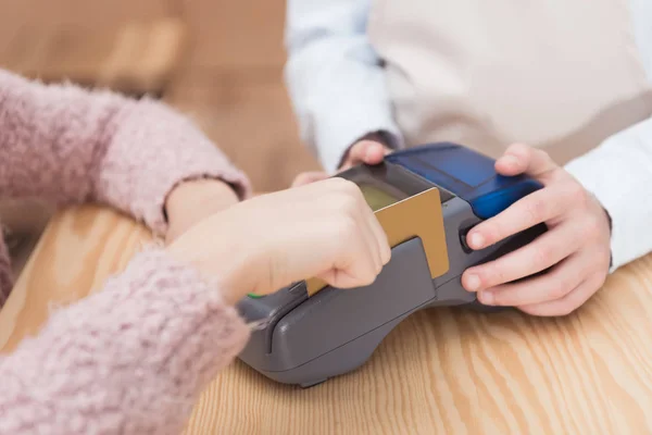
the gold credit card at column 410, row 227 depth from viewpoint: 56cm
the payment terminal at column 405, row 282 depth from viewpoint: 56cm
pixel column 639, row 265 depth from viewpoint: 65cm
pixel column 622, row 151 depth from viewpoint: 67cm
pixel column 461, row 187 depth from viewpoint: 60cm
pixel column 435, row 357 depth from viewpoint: 58cm
